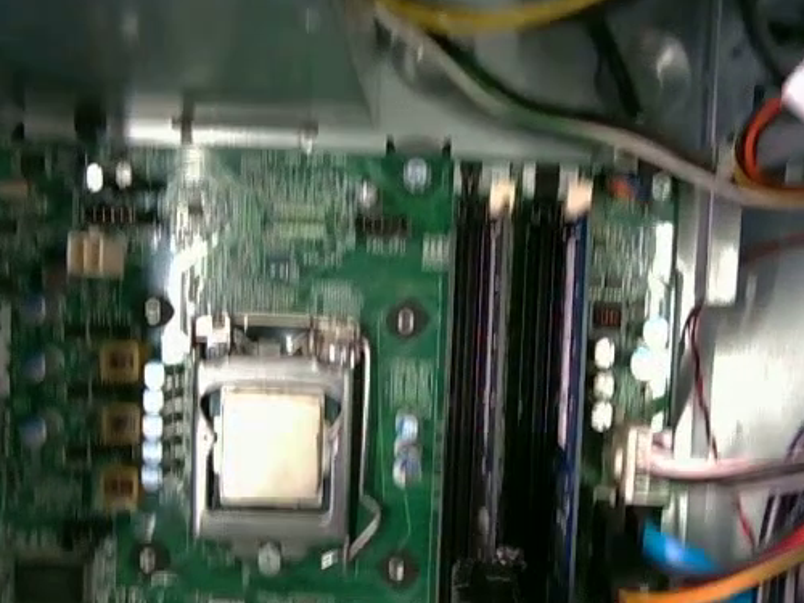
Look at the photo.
Can you tell how far the CPU socket @ (274, 426) is from the camera, in inches? Roughly is fine. Just the number.
7
Give your best guess for how wide the CPU socket @ (274, 426) is. (in inches) Roughly is fine. Just the number.
2
